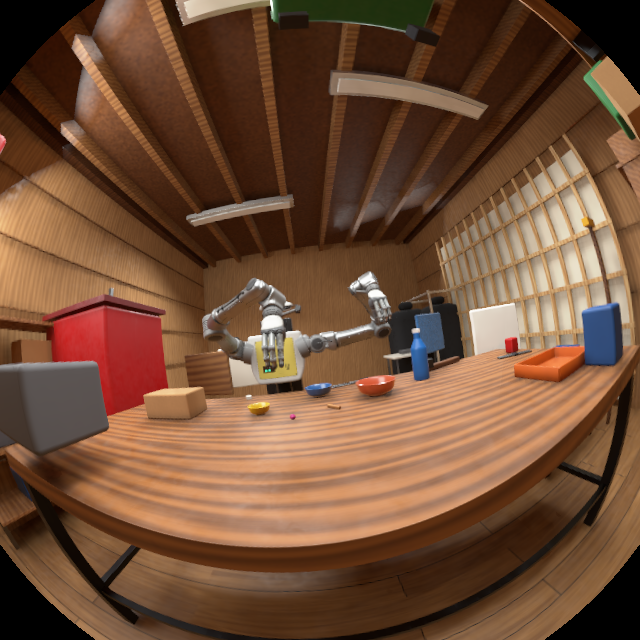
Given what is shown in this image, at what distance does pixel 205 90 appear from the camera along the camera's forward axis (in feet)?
3.411

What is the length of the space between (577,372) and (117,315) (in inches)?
77.26

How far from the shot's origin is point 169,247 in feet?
10.390

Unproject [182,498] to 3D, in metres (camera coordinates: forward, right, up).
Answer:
(0.255, -0.220, -0.286)

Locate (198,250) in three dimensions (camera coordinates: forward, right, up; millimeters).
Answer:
(3690, -2165, 1238)

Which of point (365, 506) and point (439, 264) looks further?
point (439, 264)

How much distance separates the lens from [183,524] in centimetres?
19.3

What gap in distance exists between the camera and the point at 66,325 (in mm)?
815

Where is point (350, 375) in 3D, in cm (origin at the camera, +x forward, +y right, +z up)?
(452.2, 60.0, -109.2)

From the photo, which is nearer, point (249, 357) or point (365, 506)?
point (365, 506)

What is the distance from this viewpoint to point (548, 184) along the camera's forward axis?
1193 millimetres

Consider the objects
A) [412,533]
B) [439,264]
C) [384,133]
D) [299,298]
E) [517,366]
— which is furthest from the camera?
[299,298]

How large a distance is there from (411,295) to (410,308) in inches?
50.03

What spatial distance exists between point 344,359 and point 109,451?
170.30 inches

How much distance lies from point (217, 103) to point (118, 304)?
172.5 centimetres

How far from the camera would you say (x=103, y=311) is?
0.845 meters

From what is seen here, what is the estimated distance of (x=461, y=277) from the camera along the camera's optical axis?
2.995m

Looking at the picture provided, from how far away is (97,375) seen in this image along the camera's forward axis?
0.337 meters

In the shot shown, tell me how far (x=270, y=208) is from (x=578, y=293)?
11.672ft

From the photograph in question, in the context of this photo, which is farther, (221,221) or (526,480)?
(221,221)

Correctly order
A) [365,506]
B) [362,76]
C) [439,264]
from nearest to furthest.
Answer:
[365,506]
[362,76]
[439,264]

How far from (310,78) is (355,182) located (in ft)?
5.494

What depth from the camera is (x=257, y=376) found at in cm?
126.6
